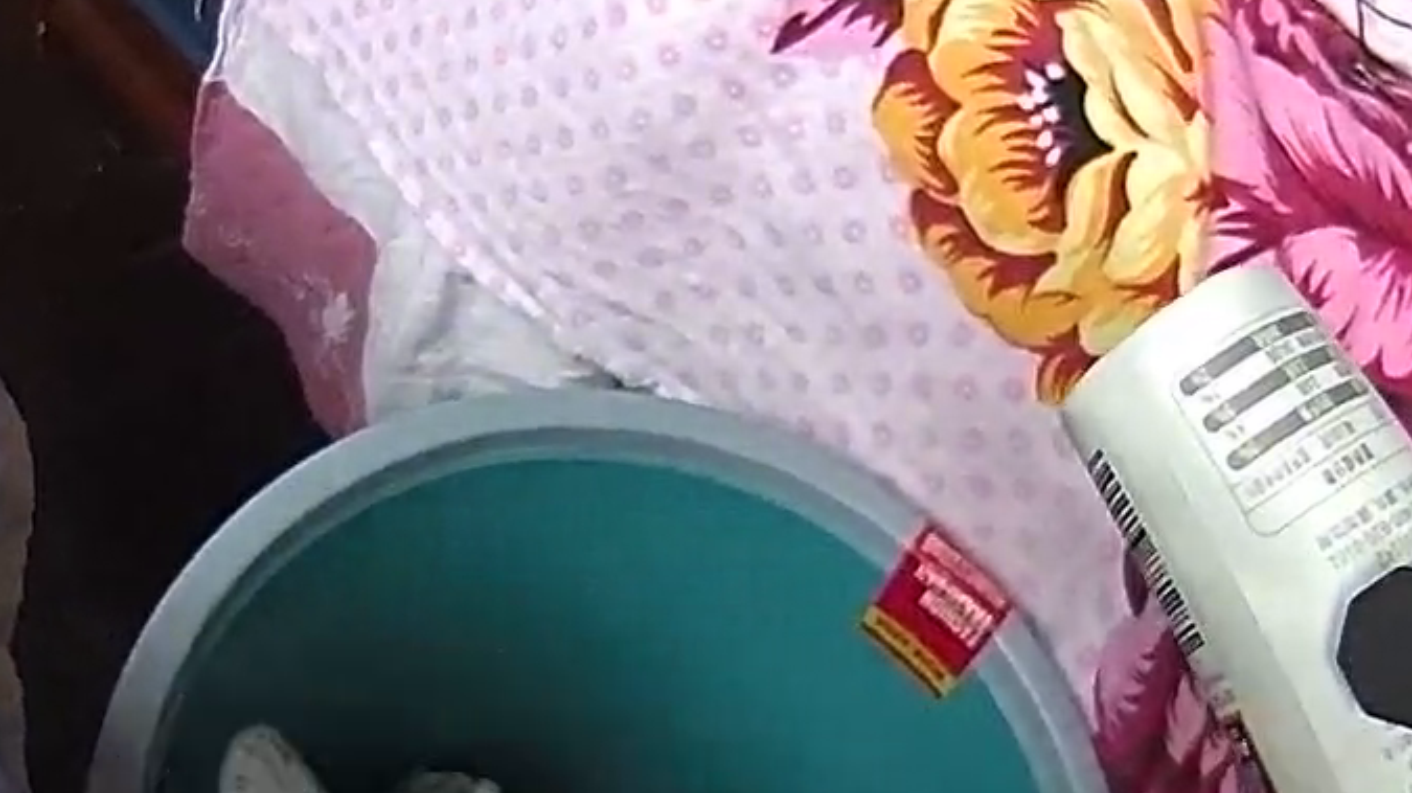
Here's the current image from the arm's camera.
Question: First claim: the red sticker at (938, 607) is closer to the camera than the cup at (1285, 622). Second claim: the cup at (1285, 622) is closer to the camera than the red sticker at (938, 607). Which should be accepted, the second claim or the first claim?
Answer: the second claim

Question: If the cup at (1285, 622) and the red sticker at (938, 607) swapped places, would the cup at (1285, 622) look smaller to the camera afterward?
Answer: yes

